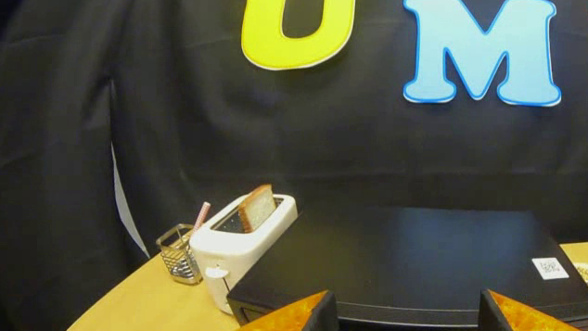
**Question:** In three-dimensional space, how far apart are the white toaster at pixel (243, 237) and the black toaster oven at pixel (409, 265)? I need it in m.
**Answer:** 0.228 m.

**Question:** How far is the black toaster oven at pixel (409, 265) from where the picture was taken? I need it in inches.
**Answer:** 9.6 in.

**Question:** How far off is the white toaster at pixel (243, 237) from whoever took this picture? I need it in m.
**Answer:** 0.391 m.

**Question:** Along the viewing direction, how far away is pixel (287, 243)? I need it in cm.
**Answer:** 31.7 cm.

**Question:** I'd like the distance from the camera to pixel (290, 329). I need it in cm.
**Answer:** 10.4 cm.

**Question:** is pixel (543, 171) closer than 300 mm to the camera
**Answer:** No.

